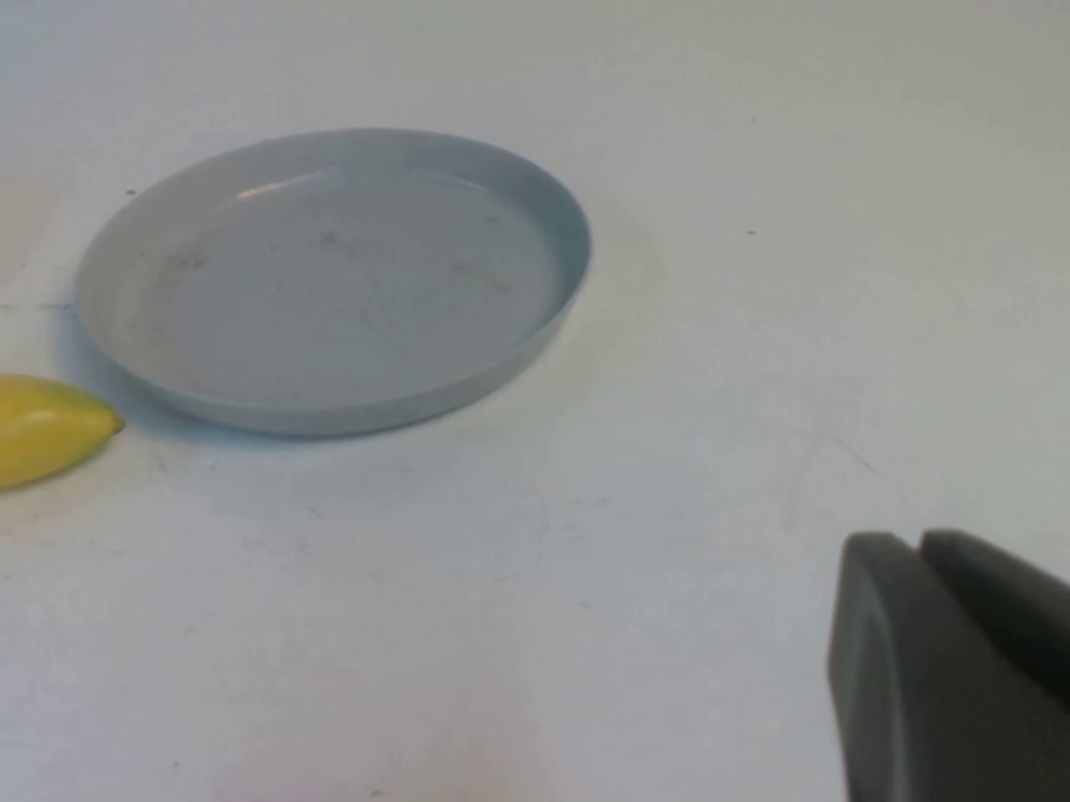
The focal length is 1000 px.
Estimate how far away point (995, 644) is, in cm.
8.9
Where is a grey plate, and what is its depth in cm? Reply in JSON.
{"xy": [336, 276], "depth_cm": 38.4}
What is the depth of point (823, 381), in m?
0.338
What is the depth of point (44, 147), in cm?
46.2
